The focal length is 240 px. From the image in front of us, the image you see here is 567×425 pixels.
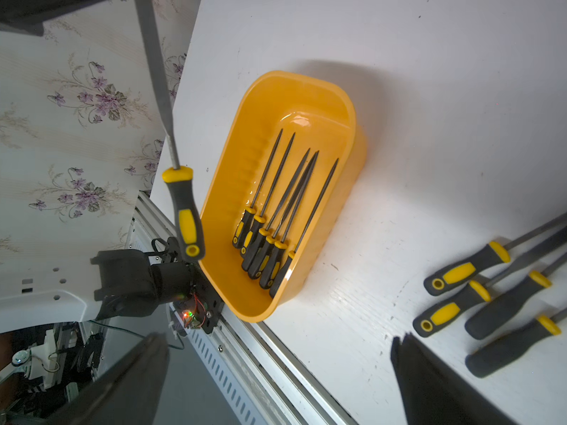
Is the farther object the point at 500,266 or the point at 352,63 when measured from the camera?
the point at 352,63

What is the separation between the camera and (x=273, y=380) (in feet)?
1.023

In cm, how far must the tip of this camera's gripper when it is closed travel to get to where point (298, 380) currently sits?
23.8

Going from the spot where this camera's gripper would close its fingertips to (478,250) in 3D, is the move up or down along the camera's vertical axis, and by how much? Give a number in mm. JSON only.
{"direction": "up", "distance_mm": 21}

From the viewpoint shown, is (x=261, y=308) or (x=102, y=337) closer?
(x=261, y=308)

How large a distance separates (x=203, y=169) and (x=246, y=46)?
8.19 inches

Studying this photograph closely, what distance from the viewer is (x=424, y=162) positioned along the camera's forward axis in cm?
22.8

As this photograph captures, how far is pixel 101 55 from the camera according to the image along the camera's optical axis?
0.460 meters

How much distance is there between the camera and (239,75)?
1.304 feet

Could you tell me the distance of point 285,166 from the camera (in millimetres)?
323

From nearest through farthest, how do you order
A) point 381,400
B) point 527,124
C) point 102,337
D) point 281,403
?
point 527,124
point 381,400
point 281,403
point 102,337

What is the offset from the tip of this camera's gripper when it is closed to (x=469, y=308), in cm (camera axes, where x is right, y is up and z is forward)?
(14.9, -2.0, 9.9)

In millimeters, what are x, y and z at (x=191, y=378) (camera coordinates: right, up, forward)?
(-162, -270, 412)

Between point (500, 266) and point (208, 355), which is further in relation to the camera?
point (208, 355)

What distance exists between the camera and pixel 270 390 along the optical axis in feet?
1.029

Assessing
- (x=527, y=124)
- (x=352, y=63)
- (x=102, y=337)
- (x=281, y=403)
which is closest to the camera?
(x=527, y=124)

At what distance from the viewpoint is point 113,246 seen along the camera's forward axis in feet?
2.011

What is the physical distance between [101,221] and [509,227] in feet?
2.397

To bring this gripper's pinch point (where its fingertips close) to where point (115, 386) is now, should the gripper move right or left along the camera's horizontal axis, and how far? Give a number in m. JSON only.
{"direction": "left", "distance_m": 0.047}

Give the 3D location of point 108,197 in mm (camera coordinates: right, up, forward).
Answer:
(-426, 34, 563)

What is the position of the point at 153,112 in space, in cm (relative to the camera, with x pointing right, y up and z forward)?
(-31.5, 22.6, 56.0)

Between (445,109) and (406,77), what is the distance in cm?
5.1

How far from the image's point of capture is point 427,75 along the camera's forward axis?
0.231m

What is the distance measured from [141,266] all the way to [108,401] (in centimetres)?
32.6

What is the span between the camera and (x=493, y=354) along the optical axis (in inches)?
7.04

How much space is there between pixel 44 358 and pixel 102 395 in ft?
4.278

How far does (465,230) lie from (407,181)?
0.198 feet
